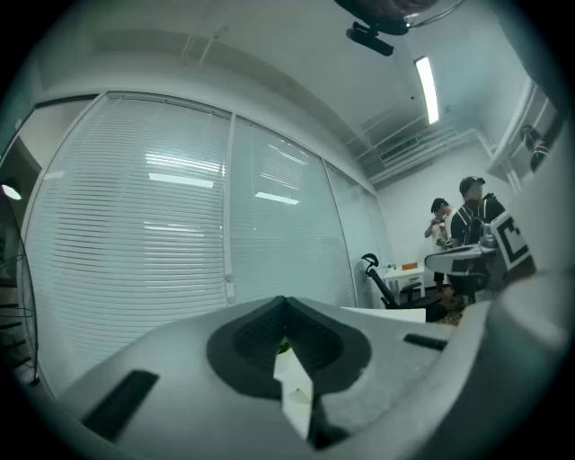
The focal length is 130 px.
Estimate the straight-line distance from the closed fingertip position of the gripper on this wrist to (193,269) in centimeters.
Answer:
55.4

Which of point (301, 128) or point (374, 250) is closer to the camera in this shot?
point (301, 128)

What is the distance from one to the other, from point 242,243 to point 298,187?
2.177 ft

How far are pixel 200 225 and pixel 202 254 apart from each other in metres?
0.134

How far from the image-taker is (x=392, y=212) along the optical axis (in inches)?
112.20

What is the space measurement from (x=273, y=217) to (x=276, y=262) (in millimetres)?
270

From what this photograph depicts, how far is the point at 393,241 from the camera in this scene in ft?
8.916

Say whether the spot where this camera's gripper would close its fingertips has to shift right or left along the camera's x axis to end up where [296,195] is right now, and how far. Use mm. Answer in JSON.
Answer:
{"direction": "right", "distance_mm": 49}

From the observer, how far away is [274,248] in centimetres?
76.4

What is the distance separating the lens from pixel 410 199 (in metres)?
2.606

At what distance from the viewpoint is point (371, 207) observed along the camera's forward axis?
2363 mm

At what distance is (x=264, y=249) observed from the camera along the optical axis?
28.40 inches

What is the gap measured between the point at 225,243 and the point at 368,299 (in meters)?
1.626

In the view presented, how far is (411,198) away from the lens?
2.591 m

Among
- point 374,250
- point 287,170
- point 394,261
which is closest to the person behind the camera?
point 287,170

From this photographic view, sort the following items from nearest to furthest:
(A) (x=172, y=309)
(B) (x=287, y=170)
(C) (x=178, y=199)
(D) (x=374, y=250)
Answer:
(A) (x=172, y=309) → (C) (x=178, y=199) → (B) (x=287, y=170) → (D) (x=374, y=250)

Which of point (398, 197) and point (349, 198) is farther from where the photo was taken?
point (398, 197)

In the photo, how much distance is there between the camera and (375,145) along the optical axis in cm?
237.4

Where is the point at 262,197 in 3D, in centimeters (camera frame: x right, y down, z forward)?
(-15.9, -20.2, 81.5)

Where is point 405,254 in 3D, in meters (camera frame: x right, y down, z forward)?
(2.668, 0.570, 2.500)

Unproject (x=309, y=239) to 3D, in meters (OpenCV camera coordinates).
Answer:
(0.151, 0.070, 0.968)

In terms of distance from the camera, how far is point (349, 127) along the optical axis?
208.5cm

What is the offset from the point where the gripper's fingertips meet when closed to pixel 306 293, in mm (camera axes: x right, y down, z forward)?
(108, 353, 703)

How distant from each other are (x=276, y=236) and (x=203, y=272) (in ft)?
1.414

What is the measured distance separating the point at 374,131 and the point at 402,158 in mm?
851

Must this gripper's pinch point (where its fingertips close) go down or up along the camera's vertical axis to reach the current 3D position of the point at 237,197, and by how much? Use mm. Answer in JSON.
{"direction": "up", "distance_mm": 232}

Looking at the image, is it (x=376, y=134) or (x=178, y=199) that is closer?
(x=178, y=199)
